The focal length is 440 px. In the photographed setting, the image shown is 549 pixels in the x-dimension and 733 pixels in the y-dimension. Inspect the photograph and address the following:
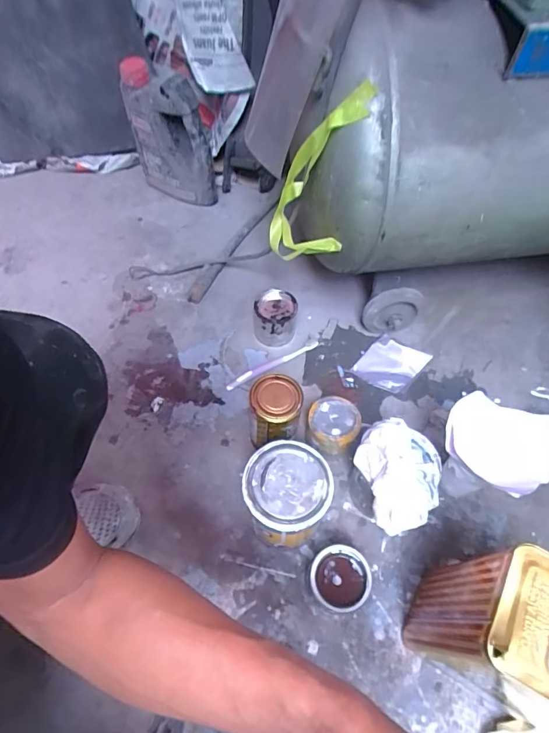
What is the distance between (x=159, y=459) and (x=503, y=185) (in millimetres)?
593

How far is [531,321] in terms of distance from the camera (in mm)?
833

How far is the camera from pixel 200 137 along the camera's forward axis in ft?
2.82

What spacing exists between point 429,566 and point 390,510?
0.15 meters

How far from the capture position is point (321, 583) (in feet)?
1.73

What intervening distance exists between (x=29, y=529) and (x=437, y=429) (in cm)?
61.3

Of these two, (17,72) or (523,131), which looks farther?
(17,72)

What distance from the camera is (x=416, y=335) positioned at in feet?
2.66

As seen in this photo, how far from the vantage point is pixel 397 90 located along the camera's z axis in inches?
17.91

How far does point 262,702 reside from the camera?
26.8cm

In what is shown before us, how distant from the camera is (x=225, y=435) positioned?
2.293 feet

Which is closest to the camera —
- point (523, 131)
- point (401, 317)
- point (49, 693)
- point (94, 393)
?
point (94, 393)

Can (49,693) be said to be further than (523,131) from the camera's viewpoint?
Yes

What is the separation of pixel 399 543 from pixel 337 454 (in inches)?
5.89

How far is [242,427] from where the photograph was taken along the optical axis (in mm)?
704

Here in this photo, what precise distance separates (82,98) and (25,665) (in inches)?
40.55

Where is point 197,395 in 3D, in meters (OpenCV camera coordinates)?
(-0.129, 0.050, 0.739)

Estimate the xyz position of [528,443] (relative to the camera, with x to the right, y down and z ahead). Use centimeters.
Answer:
(31.1, 9.4, 53.6)

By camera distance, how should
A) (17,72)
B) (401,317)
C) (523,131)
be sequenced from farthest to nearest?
(17,72)
(401,317)
(523,131)

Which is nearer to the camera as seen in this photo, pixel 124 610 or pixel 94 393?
pixel 124 610

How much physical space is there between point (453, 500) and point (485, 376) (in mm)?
242

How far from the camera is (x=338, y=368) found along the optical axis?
2.540 feet

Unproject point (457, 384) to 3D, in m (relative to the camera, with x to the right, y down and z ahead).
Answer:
(0.319, 0.031, 0.763)
